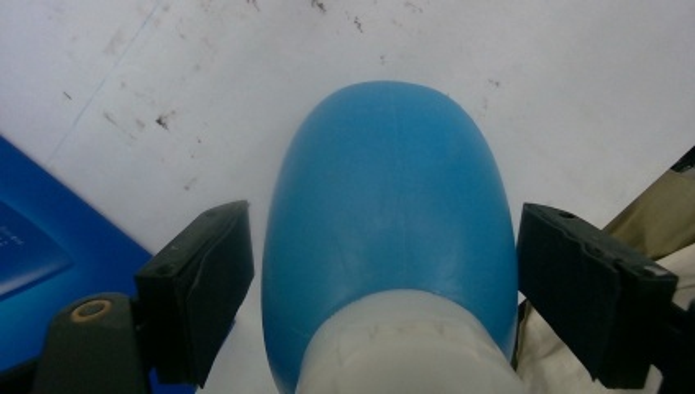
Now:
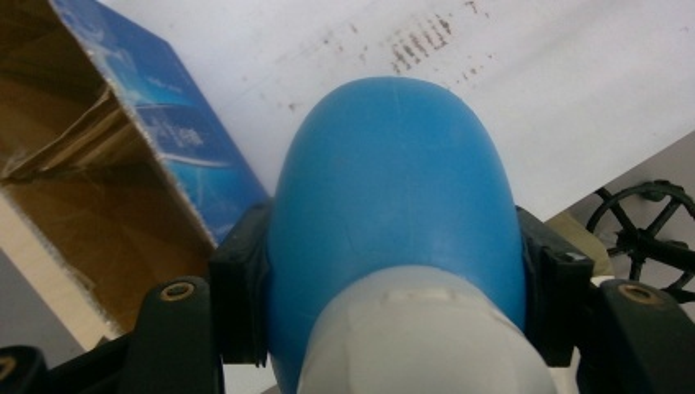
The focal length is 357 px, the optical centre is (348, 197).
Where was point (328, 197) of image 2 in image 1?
moved
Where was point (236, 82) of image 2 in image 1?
[57, 105]
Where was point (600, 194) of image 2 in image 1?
hidden
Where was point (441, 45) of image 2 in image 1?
out of view
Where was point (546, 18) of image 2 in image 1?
out of view
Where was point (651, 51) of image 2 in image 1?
out of view
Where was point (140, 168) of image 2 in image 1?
out of view
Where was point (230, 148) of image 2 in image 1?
[72, 223]
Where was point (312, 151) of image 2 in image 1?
on the gripper
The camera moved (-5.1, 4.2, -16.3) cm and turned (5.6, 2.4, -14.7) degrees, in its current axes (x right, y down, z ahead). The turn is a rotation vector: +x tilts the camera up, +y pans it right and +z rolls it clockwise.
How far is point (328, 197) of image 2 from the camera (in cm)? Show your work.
Match in image 1: it moved, so can't triangulate
Estimated depth ~ 7.9 cm
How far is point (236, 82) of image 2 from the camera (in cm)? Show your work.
Match in image 1: (57, 105)
Lens distortion: small
With the camera's turn undone = (57, 105) rotated by (-5.6, -2.4, 14.7) degrees = (70, 66)
Disparity in x = 70 - 236 = -166 px
Pixels from centre = 70 - 348 = -278 px
Depth = (focal length * move right - pixels from centre * move ahead) / disparity = (357 * (-5.1) - (-278) * (-16.3)) / (-166) = (-1820.7 - 4531.4) / (-166) = -6352.1 / (-166) = 38.3 cm
